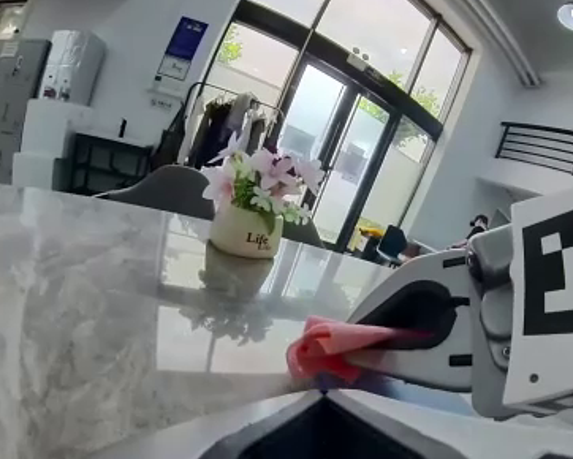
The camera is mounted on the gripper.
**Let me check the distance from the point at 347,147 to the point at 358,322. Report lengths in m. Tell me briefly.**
Best guess: 3.55 metres.

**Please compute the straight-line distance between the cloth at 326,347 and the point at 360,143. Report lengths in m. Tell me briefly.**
3.70 metres

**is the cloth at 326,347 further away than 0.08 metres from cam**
Yes.

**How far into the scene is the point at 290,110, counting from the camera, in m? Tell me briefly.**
The depth is 3.05 metres.

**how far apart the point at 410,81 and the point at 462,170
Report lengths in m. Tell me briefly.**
Around 1.70 metres.

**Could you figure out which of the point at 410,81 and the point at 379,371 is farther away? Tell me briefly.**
My answer is the point at 410,81.

